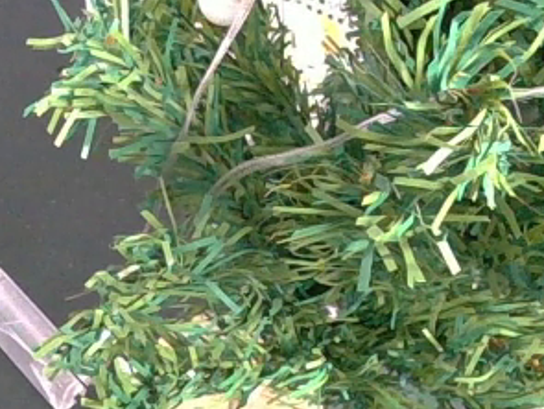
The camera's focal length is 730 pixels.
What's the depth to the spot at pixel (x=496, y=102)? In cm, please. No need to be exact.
The z-distance from the camera to the spot at pixel (x=496, y=102) is 12cm.
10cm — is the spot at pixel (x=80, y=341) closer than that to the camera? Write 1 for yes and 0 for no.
0
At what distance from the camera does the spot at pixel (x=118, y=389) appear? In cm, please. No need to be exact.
Relative to the camera, the spot at pixel (x=118, y=389) sits at a depth of 17cm.
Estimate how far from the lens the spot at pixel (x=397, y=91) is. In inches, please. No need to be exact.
From where the picture was taken, the spot at pixel (x=397, y=91) is about 5in away.
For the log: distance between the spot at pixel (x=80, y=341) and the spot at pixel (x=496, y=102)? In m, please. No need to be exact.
The Euclidean distance from the spot at pixel (x=80, y=341) to the spot at pixel (x=496, y=102) measures 0.11m.
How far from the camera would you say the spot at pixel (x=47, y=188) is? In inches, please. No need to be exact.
The spot at pixel (x=47, y=188) has a depth from the camera of 17in.
